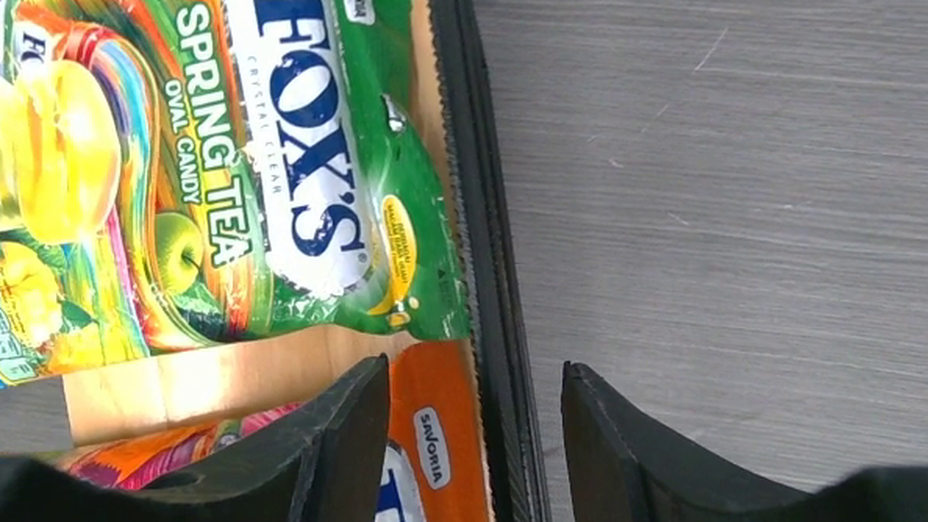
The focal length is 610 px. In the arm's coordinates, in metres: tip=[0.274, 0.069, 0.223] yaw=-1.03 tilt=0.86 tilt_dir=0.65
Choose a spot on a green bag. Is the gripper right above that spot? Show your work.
Green bag: pixel (235, 161)
Where the gripper would land: (524, 326)
Gap right in the image ~ -0.070 m
Gap up in the image ~ 0.056 m
Image right, in the arm's axes = (cos(yaw), sin(yaw)) = (cos(-1.03), sin(-1.03)) = (0.515, -0.857)
Image up, in the arm's axes = (-sin(yaw), cos(yaw)) = (0.857, 0.515)
Move = gap right * image right + gap up * image up = -0.070 * (0.515, -0.857) + 0.056 * (0.857, 0.515) = (0.012, 0.089) m
Goal = tip + move = (0.274, 0.069) + (0.012, 0.089) = (0.286, 0.158) m
Distance to move = sqrt(0.012**2 + 0.089**2) = 0.090 m
Lined up (within 0.02 m)? 0.090 >= 0.02, so no
